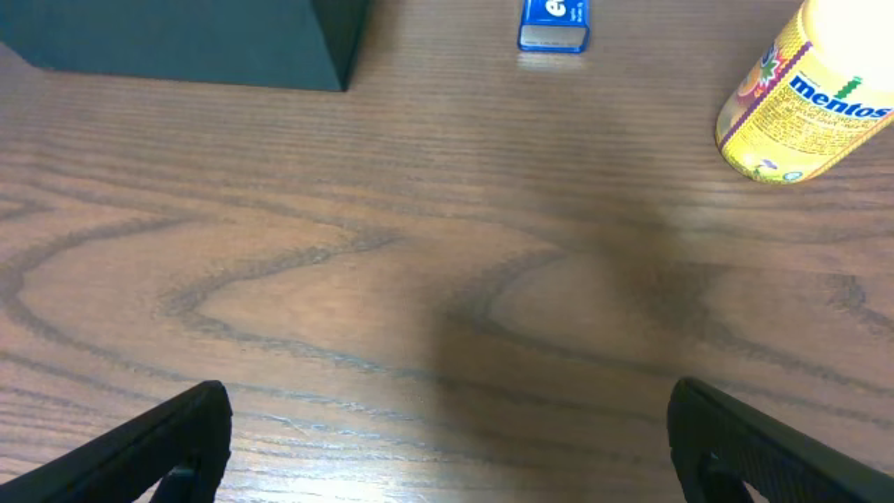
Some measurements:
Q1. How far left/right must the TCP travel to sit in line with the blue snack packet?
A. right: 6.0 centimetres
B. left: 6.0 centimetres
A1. A. right: 6.0 centimetres

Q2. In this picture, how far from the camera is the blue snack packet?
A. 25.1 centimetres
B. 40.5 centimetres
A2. A. 25.1 centimetres

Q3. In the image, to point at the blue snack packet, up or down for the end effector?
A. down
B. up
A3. B. up

